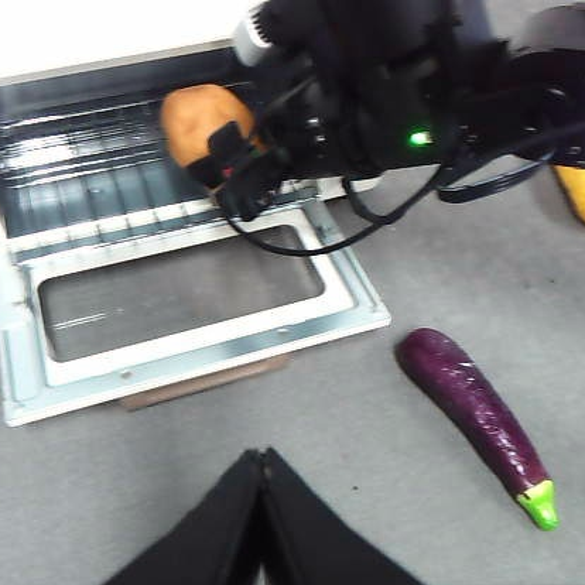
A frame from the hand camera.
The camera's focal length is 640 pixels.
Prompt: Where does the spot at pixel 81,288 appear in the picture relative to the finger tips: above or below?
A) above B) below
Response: A

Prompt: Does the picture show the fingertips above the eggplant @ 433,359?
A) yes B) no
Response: B

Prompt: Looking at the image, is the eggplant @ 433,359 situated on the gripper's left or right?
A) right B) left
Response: A

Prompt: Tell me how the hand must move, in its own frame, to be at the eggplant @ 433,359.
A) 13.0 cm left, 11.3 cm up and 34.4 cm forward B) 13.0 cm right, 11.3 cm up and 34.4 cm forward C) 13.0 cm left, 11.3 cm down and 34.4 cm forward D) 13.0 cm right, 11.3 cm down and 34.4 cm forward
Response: D

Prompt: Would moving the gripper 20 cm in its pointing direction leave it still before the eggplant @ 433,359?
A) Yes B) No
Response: A

